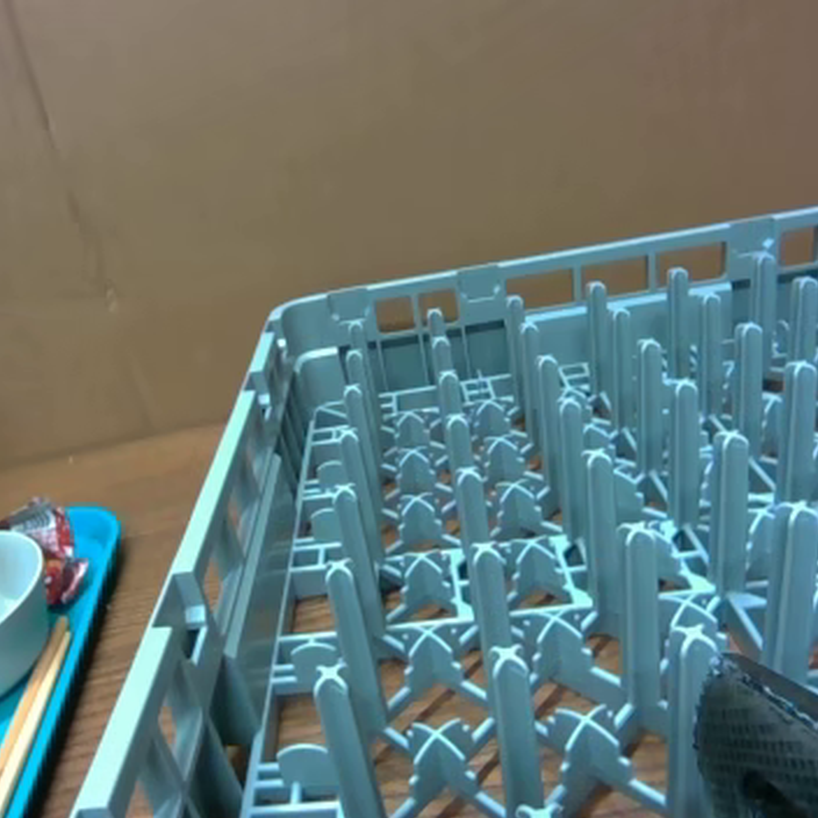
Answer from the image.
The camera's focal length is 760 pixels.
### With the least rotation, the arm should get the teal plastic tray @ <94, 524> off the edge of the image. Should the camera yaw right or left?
right

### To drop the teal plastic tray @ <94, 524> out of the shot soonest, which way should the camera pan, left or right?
right

